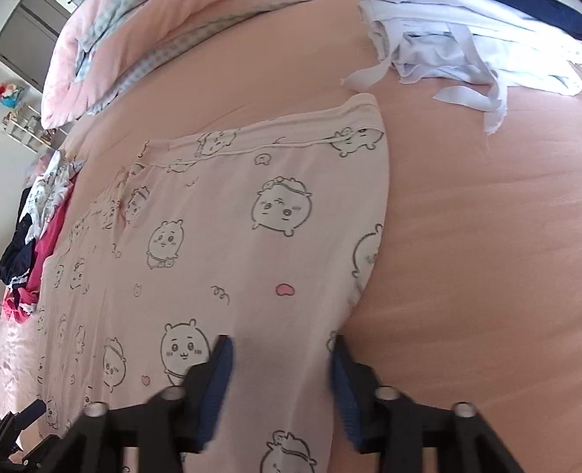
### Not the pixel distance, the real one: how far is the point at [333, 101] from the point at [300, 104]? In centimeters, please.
About 2.9 centimeters, straight-line.

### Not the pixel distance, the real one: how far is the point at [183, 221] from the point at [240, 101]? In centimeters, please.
About 14.4 centimeters, straight-line.

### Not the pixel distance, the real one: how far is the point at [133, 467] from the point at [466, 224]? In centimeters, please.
About 25.6 centimeters, straight-line.

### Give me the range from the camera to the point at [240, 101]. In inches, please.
9.9 inches from the camera.

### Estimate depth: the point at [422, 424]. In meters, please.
Depth: 0.056 meters.

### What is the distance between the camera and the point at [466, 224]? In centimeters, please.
The depth is 11.2 centimeters.

